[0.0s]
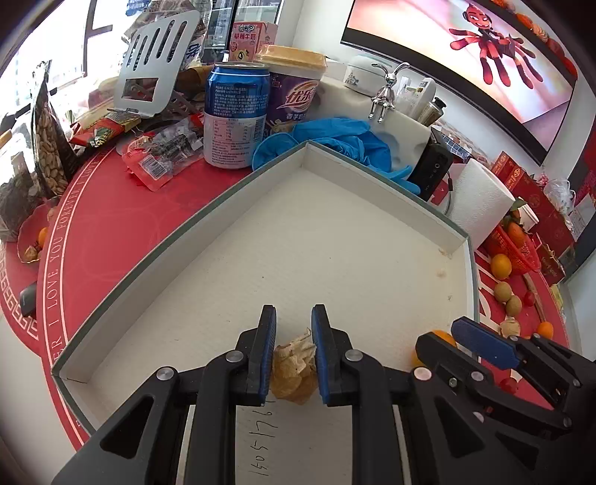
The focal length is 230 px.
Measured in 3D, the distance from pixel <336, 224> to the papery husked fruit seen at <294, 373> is 139 mm.
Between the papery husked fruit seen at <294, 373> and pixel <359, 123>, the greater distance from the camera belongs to pixel <359, 123>.
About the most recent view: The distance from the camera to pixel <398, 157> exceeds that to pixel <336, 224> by 39 mm.
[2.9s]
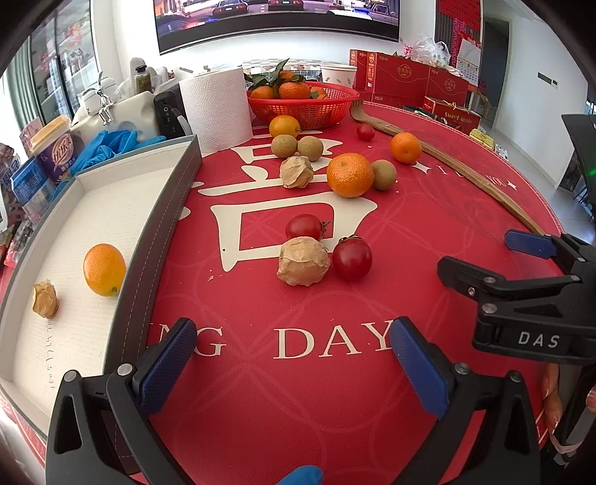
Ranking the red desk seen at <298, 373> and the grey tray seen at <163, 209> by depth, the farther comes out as the grey tray.
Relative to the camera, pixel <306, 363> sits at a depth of 103 mm.
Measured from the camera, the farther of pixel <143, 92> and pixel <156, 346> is pixel <143, 92>.
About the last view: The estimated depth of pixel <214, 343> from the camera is 110 mm.
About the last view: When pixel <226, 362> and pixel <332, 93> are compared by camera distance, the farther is pixel <332, 93>.
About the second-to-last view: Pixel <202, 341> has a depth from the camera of 117 mm.
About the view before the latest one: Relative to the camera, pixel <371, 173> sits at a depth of 214 mm.
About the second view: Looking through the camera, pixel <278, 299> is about 126 mm away.
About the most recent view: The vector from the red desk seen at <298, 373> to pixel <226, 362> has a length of 37 mm.
